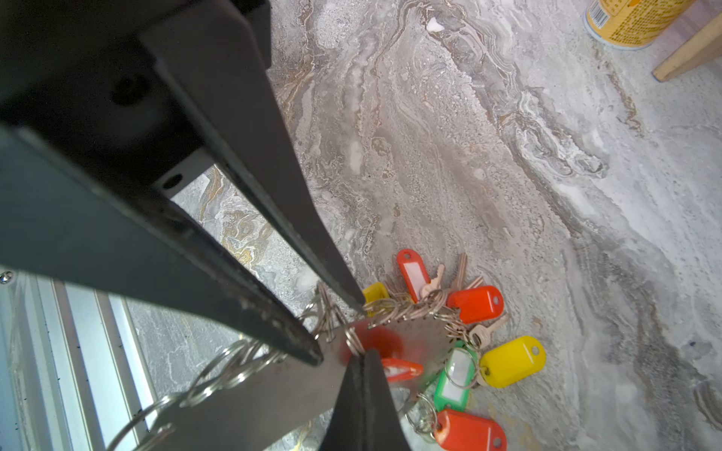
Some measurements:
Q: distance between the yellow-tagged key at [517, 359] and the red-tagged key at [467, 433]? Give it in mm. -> I get 54 mm.
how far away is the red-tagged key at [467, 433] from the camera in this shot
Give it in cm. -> About 16.1 cm from the camera.
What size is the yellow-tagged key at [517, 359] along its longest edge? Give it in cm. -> That's around 4.4 cm.
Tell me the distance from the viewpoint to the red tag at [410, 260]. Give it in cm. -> About 20.3 cm from the camera.
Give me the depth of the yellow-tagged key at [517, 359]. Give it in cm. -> Estimated at 16.7 cm.
